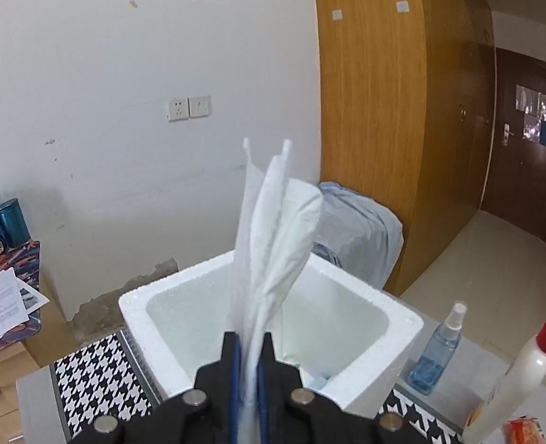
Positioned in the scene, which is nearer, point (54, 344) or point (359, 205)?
point (54, 344)

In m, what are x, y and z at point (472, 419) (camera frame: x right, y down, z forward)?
(0.233, 0.203, 0.208)

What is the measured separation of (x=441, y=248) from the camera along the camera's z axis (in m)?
1.97

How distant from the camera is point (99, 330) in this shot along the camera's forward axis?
1.02m

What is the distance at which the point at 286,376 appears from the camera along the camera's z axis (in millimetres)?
85

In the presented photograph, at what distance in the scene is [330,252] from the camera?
1.08 meters

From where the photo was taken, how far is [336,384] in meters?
0.14

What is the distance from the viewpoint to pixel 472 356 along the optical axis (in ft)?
1.04

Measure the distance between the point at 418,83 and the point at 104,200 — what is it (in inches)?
52.48

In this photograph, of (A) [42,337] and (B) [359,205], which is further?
(B) [359,205]

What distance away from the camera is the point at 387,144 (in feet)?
4.13

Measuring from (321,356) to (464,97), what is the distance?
195.6 cm

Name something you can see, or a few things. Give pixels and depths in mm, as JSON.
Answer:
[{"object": "open box", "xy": [170, 303], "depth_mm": 226}]

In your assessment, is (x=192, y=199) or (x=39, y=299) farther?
(x=192, y=199)

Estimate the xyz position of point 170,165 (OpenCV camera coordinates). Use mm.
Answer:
(-386, -225, 1055)

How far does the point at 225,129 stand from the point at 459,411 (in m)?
1.18

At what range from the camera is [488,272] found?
1785 millimetres

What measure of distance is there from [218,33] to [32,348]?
3.970ft
